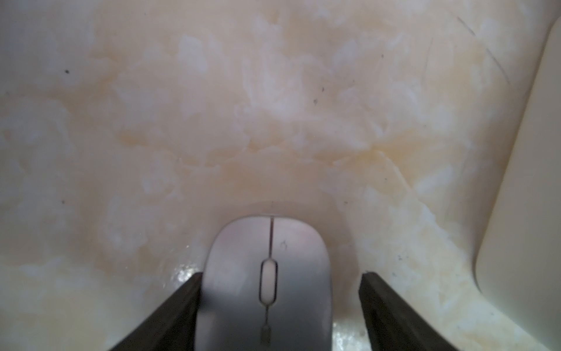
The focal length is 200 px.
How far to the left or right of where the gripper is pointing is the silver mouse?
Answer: left 7 millimeters
